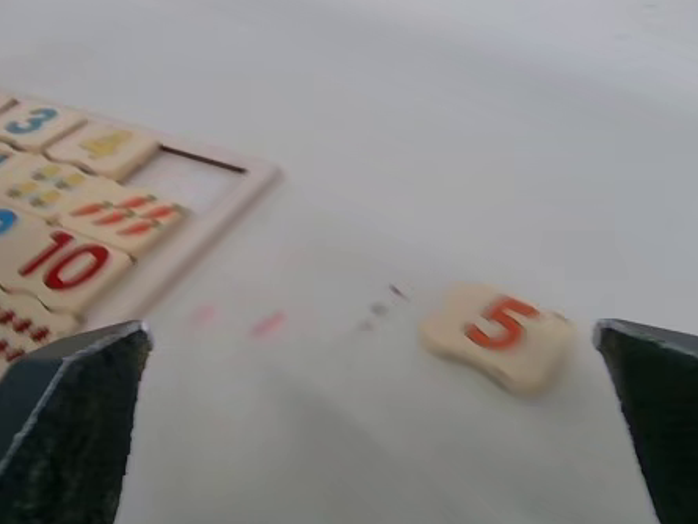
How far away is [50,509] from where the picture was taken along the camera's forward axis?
0.205 ft

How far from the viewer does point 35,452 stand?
0.200 feet

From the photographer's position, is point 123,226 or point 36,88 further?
point 36,88

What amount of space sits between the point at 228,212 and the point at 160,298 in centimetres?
4.1

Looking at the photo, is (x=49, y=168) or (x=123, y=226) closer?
(x=123, y=226)

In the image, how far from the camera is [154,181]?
0.713ft

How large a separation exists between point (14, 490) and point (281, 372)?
0.332ft

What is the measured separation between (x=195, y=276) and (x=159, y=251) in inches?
0.59

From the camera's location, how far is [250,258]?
0.625ft

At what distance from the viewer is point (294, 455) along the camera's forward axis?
5.45 inches

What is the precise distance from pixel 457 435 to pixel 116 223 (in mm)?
124

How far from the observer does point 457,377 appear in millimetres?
156

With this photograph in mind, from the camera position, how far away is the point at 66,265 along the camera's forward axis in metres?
0.179

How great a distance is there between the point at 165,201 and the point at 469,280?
0.102 m

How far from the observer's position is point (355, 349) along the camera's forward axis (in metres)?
0.163

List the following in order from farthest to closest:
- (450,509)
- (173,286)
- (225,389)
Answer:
(173,286) > (225,389) > (450,509)

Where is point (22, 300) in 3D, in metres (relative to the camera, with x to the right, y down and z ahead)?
(-0.093, 0.011, 0.168)

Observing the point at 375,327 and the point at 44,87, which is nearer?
the point at 375,327

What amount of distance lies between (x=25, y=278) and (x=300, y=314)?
0.269ft

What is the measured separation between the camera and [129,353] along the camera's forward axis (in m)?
0.089

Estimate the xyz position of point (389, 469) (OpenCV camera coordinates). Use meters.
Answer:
(0.009, 0.047, 0.136)

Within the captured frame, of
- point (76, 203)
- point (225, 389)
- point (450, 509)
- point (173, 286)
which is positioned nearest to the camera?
point (450, 509)

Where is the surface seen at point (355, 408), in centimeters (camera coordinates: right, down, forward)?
(0.1, 3.6, 14.8)
